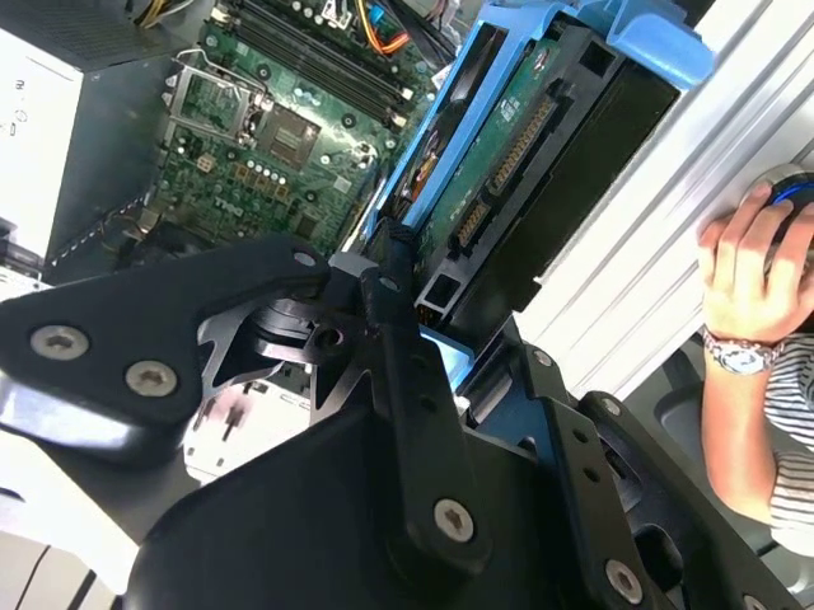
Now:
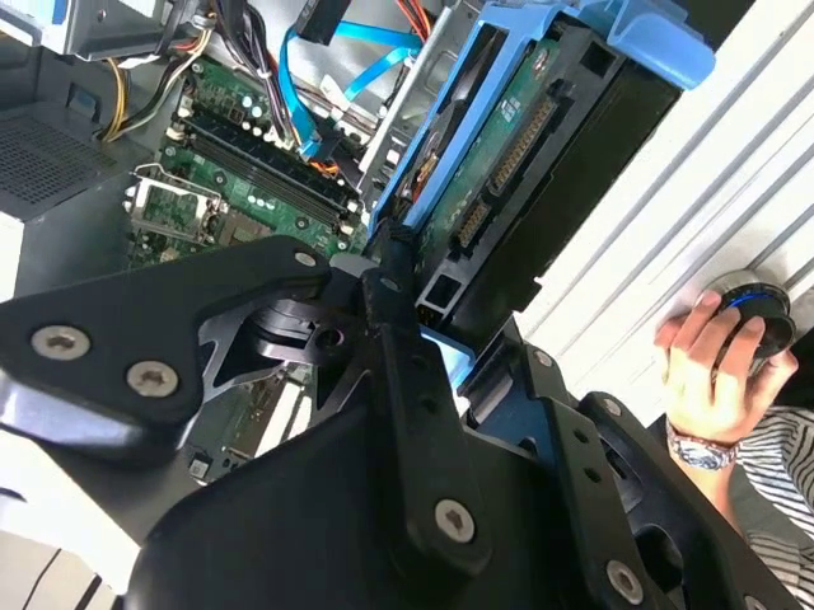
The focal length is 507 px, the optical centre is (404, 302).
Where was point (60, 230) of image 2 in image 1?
[110, 101]
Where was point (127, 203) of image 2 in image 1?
[167, 96]
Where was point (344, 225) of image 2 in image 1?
[396, 116]
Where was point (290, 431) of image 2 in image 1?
hidden
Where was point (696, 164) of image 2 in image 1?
[749, 48]
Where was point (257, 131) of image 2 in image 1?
[308, 12]
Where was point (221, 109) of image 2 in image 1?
out of view
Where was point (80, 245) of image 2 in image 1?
[122, 132]
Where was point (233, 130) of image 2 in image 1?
[281, 11]
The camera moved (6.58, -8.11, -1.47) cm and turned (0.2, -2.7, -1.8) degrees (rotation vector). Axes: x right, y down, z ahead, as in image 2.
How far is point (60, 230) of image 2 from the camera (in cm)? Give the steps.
In image 1: (110, 101)
Lens distortion: small
With the camera's turn undone = (110, 101) rotated by (-0.2, 2.7, 1.8) degrees = (148, 100)
Parallax in y = 100 - 230 = -130 px
Pixels from centre = 100 - 302 = -202 px
Depth = (focal length * move down - pixels from centre * move ahead) / parallax = (507 * (-8.11) - (-202) * (-1.47)) / (-130) = (-4111.77 - 296.94) / (-130) = -4408.71 / (-130) = 33.9 cm
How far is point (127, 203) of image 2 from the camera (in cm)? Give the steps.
In image 1: (167, 96)
Lens distortion: small
With the camera's turn undone = (167, 96) rotated by (-0.2, 2.7, 1.8) degrees = (202, 95)
Parallax in y = 95 - 203 = -108 px
Pixels from centre = 95 - 302 = -207 px
Depth = (focal length * move down - pixels from centre * move ahead) / parallax = (507 * (-8.11) - (-207) * (-1.47)) / (-108) = (-4111.77 - 304.29) / (-108) = -4416.06 / (-108) = 40.9 cm
